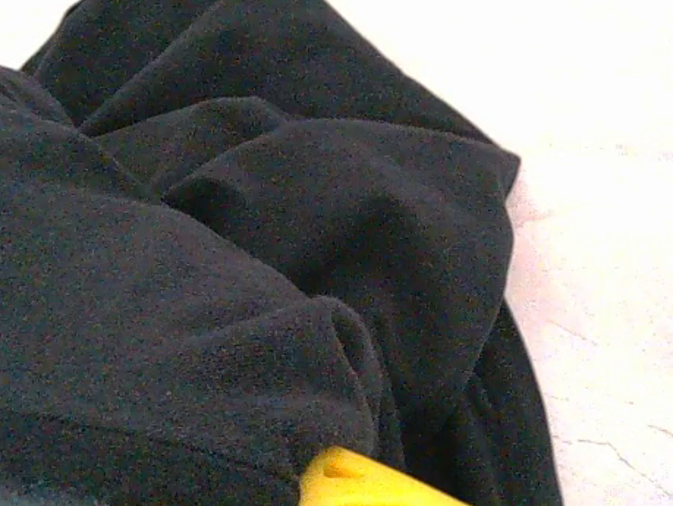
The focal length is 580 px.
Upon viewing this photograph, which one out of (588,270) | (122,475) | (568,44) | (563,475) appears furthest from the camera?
(568,44)

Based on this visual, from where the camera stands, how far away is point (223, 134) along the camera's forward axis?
220 mm

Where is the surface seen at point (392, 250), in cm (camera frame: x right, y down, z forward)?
(1.8, -0.1, 19.2)

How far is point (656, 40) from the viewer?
27.0 cm

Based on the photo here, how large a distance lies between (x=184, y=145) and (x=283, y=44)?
0.236ft

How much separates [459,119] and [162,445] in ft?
0.677

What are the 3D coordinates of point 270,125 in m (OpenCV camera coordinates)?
(-0.026, -0.049, 0.222)

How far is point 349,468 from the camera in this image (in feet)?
0.264

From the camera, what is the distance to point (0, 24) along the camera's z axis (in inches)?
14.21

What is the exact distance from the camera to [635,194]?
0.246m

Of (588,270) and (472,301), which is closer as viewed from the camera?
(472,301)

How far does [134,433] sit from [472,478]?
142mm

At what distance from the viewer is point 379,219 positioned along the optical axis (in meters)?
0.192

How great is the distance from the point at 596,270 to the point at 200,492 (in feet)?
0.678

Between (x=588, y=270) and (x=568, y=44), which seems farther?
(x=568, y=44)

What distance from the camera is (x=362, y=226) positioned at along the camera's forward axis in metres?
0.192

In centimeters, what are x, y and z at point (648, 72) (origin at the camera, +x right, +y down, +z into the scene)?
(13.6, -7.9, 26.5)

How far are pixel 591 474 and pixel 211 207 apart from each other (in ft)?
0.537

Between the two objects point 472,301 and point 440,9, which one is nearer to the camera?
point 472,301

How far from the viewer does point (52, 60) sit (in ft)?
0.919

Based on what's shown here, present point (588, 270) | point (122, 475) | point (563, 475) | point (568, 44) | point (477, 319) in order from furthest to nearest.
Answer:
point (568, 44) → point (588, 270) → point (563, 475) → point (477, 319) → point (122, 475)

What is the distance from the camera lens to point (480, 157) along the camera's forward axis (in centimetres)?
22.2
